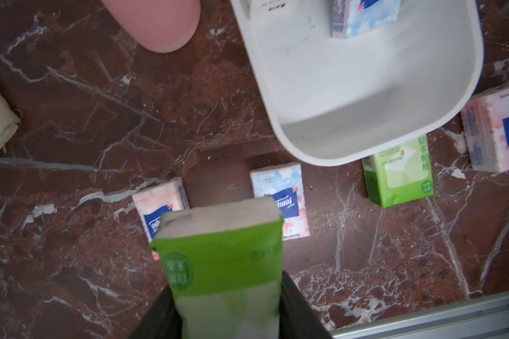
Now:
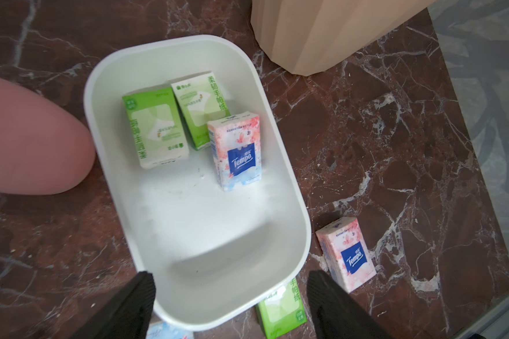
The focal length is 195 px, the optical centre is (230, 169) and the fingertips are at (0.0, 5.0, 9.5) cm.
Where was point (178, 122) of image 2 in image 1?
out of view
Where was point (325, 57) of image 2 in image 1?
out of view
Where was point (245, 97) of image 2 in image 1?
out of view
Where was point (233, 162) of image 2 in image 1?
out of view
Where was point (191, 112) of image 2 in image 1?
out of view
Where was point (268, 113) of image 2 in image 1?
out of view
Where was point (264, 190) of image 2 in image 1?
[392, 42]
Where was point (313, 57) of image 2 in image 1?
out of view
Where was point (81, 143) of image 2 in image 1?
out of view
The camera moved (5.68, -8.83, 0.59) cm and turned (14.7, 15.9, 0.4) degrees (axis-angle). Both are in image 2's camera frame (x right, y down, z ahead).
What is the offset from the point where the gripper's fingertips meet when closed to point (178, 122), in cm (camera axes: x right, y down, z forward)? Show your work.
In image 1: out of view, so can't triangulate
Depth: about 21.3 cm
Right of the camera: about -5.6 cm
Down from the camera: about -4.9 cm
From the fingertips = (right, down, depth) - fingertips = (-5.6, -4.9, 21.3) - (0.0, 5.0, 9.5) = (-5.6, -9.9, 11.8) cm
Would the fingertips close on that exact spot? no
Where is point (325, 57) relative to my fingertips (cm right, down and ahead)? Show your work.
In image 1: out of view, so can't triangulate
Depth: about 24.3 cm
Right of the camera: about 11.9 cm
Down from the camera: about -13.1 cm
From the fingertips = (right, down, depth) - fingertips = (11.9, -13.1, 24.3) - (0.0, 5.0, 9.5) = (11.9, -18.1, 14.8) cm
Would the fingertips close on that exact spot? no
